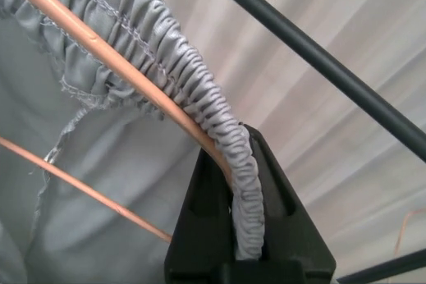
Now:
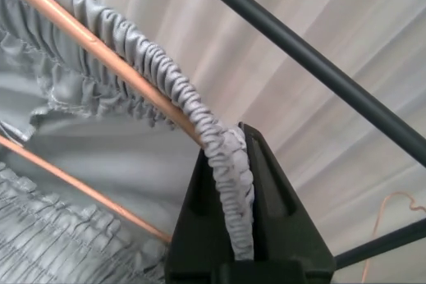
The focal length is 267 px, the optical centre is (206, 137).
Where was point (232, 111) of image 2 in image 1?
[249, 121]
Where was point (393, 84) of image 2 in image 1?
[416, 99]
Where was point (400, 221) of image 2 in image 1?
[420, 240]
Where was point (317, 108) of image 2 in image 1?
[336, 121]
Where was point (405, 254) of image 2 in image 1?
[425, 276]
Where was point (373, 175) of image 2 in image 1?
[393, 191]
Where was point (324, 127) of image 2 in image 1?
[343, 141]
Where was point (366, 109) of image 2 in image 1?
[392, 126]
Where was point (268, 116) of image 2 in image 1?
[286, 127]
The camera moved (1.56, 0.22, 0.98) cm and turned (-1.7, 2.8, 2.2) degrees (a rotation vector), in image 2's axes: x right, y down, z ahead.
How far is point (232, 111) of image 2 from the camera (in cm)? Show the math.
Match in image 1: (249, 121)
Lens distortion: small
With the camera's turn undone = (249, 121) rotated by (1.7, -2.8, -2.2) degrees = (235, 112)
Parallax in x = 235 - 232 = 3 px, too small to triangulate
Estimated depth: about 112.9 cm
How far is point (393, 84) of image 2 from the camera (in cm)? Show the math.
Match in image 1: (416, 99)
Lens distortion: too large to triangulate
Estimated depth: about 79.9 cm
